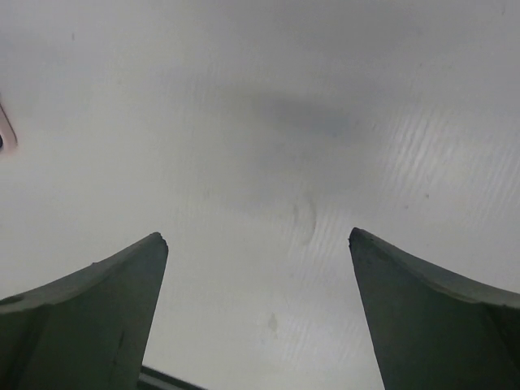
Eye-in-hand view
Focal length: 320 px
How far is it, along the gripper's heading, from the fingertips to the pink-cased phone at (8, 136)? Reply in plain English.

The pink-cased phone at (8, 136) lies ahead of the gripper tips, along the gripper axis, by 160 mm.

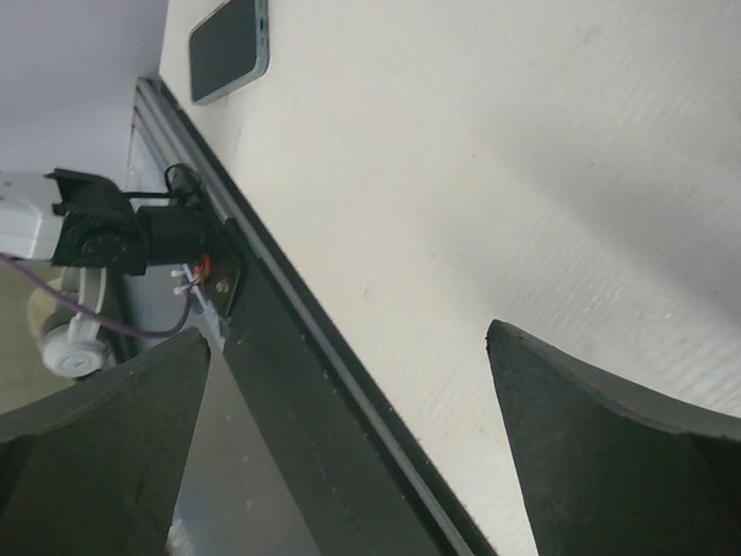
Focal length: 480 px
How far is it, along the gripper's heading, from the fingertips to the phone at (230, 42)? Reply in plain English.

The phone at (230, 42) lies ahead of the gripper tips, along the gripper axis, by 349 mm.

